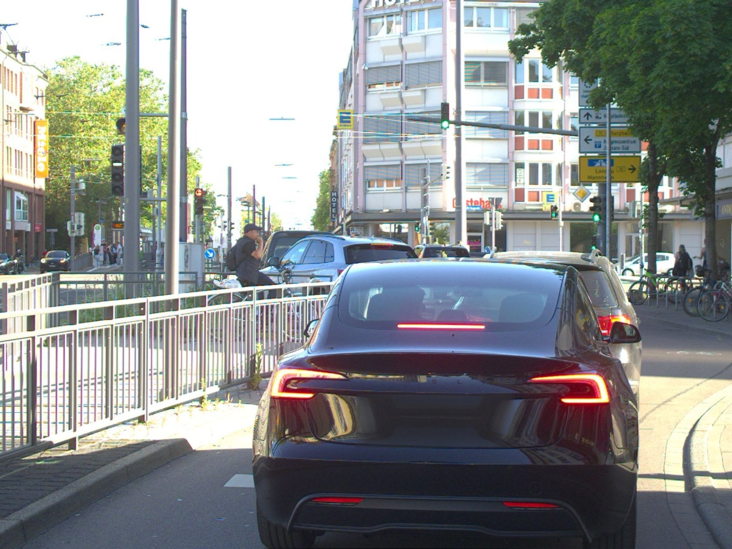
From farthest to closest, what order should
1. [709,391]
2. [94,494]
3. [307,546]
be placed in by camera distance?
[709,391] → [94,494] → [307,546]

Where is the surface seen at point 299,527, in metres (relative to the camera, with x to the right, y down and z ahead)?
(-0.30, 1.13, 7.08)

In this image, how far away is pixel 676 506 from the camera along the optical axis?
30.7ft

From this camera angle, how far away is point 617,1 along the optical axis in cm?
3461

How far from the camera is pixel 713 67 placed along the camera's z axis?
2783cm

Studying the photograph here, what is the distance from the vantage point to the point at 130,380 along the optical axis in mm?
11238

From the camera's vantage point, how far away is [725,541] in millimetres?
8292

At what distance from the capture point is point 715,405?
15.0 meters

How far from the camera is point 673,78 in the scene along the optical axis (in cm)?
2780

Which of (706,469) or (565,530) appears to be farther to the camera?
(706,469)

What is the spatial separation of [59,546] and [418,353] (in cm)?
224

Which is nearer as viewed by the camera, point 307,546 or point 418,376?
point 418,376

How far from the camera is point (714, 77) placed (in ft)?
91.1

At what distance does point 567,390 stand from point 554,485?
1.40 ft

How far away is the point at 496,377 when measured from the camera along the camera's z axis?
22.5 ft

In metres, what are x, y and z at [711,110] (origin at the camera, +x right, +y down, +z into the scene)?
(7.34, -3.45, 33.17)

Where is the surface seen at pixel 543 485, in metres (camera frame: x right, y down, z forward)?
(0.77, 0.91, 6.83)

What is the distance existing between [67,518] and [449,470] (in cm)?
260

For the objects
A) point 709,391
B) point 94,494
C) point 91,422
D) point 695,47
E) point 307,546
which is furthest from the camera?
point 695,47

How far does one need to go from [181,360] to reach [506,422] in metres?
6.00

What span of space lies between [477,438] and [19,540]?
236 centimetres

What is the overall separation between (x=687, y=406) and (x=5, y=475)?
757 centimetres

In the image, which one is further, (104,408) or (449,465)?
(104,408)
